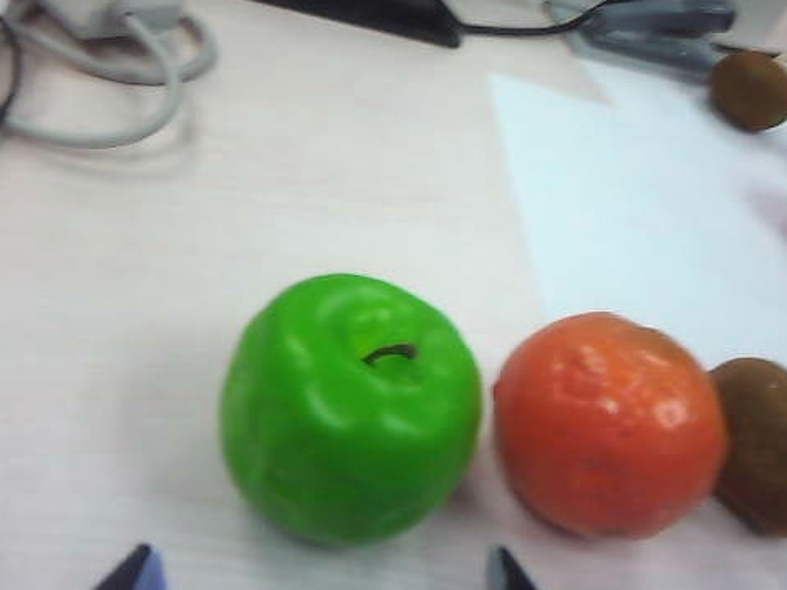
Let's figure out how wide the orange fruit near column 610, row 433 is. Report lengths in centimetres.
7.4
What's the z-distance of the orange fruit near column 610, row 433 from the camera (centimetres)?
23.0
